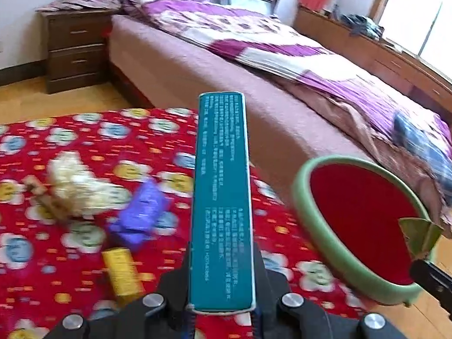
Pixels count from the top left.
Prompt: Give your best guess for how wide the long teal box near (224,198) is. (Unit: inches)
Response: 0.7 in

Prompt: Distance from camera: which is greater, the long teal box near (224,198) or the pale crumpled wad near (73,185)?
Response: The pale crumpled wad

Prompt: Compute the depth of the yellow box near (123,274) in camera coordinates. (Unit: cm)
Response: 17.5 cm

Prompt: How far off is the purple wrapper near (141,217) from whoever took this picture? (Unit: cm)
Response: 22.2 cm

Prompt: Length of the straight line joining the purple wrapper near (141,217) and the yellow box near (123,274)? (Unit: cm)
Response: 5.9 cm

